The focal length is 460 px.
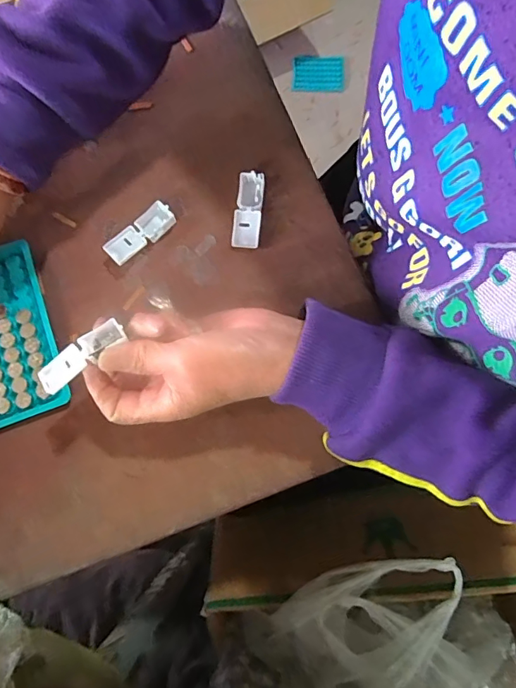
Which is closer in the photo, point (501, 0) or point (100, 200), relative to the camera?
point (501, 0)

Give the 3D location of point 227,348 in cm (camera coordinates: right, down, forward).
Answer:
(-1.7, 0.2, 26.3)

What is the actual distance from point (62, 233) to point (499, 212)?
0.30m

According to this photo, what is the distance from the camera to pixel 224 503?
0.32m

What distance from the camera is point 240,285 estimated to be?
33.9 centimetres

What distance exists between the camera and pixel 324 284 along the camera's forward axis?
0.34 meters

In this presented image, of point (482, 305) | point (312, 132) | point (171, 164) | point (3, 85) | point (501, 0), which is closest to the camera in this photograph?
point (501, 0)

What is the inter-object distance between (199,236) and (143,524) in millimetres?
209

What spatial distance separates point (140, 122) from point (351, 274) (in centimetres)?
20.8

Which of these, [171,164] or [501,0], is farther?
[171,164]

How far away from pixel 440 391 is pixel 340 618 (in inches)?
14.11

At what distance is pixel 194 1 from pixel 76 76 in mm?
92

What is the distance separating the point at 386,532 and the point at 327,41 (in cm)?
120.7

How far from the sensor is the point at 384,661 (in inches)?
17.92

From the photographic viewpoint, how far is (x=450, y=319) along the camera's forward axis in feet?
0.84

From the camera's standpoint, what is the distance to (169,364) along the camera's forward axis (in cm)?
26.2

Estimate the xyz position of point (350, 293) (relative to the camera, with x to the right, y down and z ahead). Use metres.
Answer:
(0.066, -0.036, 0.334)

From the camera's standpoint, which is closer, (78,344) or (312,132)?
(78,344)

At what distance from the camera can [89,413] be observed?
1.095 ft

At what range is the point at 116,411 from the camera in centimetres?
28.7

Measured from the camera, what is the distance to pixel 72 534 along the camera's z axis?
1.037 ft

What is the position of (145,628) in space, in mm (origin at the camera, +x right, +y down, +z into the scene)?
(-133, 337, 547)

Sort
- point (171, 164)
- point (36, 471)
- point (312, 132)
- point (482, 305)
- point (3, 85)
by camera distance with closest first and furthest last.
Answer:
1. point (482, 305)
2. point (3, 85)
3. point (36, 471)
4. point (171, 164)
5. point (312, 132)
